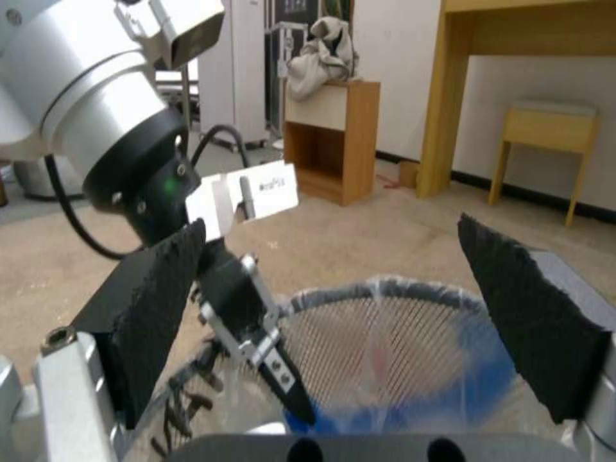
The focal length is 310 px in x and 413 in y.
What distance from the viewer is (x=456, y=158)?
2070 millimetres

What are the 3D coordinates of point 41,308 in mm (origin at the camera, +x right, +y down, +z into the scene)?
(-764, 166, 895)

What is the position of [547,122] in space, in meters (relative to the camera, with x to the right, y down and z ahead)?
(1.130, -0.383, 1.468)

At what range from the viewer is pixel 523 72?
1.727 metres

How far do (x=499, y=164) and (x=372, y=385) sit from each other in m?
1.770

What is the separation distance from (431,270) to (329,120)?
758mm

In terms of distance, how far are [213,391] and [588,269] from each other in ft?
4.747

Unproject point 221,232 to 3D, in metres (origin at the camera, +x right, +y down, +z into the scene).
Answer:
(-0.057, 0.001, 0.206)

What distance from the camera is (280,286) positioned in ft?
3.375

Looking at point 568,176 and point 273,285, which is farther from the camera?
point 568,176

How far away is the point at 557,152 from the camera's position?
167.7cm

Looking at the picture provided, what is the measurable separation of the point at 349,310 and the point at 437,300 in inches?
2.48

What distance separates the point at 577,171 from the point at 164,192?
208.3 centimetres

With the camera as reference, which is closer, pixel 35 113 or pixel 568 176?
pixel 35 113

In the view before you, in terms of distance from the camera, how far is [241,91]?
96.92 inches

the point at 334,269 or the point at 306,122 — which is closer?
the point at 334,269

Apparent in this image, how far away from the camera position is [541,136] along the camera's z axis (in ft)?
4.893

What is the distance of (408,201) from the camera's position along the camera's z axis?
1.717 m

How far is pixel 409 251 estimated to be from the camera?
124.4 cm

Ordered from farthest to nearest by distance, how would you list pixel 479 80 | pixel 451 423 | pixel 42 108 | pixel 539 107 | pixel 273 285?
pixel 479 80 → pixel 539 107 → pixel 273 285 → pixel 451 423 → pixel 42 108

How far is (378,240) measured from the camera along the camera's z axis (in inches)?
51.81

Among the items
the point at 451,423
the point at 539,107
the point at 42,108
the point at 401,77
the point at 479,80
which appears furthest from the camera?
the point at 401,77

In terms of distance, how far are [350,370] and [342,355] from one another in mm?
11
